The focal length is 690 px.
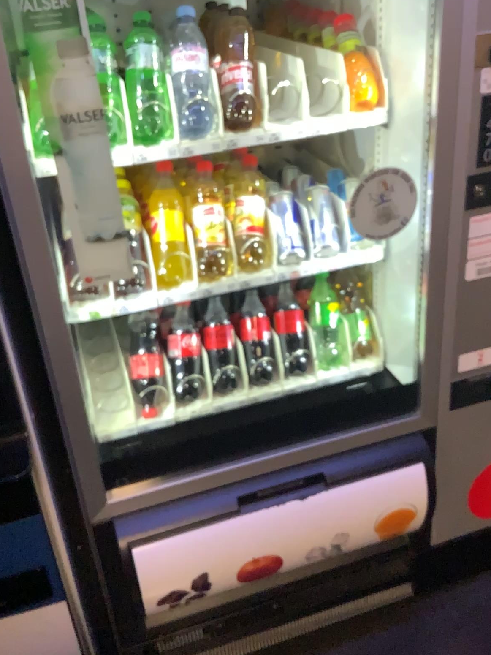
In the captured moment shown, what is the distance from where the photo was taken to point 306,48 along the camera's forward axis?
1.29 metres

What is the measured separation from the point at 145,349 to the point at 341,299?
46 centimetres

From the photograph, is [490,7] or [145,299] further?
[145,299]

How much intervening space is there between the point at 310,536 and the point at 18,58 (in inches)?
37.5

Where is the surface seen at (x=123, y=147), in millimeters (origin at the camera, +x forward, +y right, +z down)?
(1180, -212, -313)

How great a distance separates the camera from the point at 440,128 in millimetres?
1068

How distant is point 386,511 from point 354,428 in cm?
18

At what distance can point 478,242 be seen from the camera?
1227 millimetres

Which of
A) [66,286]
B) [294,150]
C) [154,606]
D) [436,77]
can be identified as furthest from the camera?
[294,150]

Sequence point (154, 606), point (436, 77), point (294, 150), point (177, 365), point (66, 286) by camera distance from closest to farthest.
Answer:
point (436, 77), point (66, 286), point (154, 606), point (177, 365), point (294, 150)

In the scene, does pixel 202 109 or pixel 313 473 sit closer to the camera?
pixel 202 109

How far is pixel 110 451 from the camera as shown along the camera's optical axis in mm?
1243

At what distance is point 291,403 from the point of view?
143cm

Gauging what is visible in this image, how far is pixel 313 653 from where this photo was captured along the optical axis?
5.06 ft

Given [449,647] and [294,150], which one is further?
[294,150]

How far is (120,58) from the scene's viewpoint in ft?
3.87

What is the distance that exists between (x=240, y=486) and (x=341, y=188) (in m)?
0.63

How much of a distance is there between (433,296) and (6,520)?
2.63ft

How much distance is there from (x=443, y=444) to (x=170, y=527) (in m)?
0.58

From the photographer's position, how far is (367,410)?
1.46 m

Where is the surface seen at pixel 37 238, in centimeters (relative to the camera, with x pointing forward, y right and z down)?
(97, -29, -12)

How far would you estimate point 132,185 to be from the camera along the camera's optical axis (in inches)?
53.5

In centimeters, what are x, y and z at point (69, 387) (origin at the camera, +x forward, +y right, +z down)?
(112, -28, 10)
